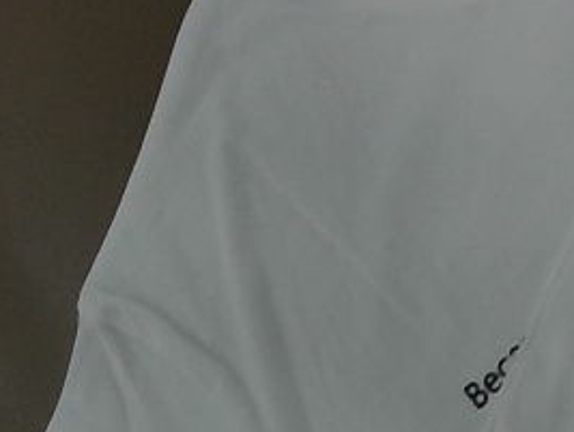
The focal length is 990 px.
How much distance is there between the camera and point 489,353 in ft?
1.048

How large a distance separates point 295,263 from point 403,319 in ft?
0.157

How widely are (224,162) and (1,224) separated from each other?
12.6cm

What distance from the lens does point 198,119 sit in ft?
1.283

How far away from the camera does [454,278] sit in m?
0.327

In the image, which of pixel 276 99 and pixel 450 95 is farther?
pixel 276 99

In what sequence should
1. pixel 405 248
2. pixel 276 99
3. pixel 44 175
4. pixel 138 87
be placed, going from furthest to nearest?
1. pixel 44 175
2. pixel 138 87
3. pixel 276 99
4. pixel 405 248

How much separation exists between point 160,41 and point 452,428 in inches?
7.56

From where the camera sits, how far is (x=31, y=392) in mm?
436

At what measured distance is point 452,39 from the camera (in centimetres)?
33.1

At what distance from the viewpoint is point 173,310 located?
394mm

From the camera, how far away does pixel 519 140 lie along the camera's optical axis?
12.45 inches

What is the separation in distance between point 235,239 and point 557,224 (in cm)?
12.7

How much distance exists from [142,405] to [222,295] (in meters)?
0.058

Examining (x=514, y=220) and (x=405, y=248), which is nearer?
(x=514, y=220)

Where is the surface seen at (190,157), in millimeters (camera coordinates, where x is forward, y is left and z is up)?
(393, 38, 23)

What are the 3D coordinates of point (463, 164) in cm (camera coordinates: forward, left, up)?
(32.7, -5.9, 1.7)

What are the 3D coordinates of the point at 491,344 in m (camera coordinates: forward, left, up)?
(0.319, -0.066, -0.042)

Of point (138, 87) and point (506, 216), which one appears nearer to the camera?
point (506, 216)

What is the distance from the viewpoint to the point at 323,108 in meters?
0.359

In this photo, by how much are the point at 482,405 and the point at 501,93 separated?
0.102m

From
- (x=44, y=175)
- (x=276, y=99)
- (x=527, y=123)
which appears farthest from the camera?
(x=44, y=175)

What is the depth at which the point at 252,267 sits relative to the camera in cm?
37.4
